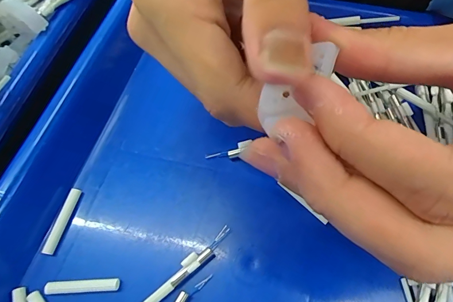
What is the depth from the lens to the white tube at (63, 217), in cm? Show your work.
Edge pixels: (76, 188), (45, 254)
True size across the view ≈ 3.8 cm
Apparent size = sqrt((76 - 45)^2 + (254 - 188)^2) = 73 px
Focal length ≈ 340 px
Depth = focal length * true size / apparent size = 340 * 3.8 / 73 = 17.7 cm
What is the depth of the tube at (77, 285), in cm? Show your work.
Edge pixels: (43, 288), (120, 284)
True size across the view ≈ 3.7 cm
Apparent size = sqrt((120 - 43)^2 + (288 - 284)^2) = 77 px
Depth = focal length * true size / apparent size = 340 * 3.7 / 77 = 16.3 cm
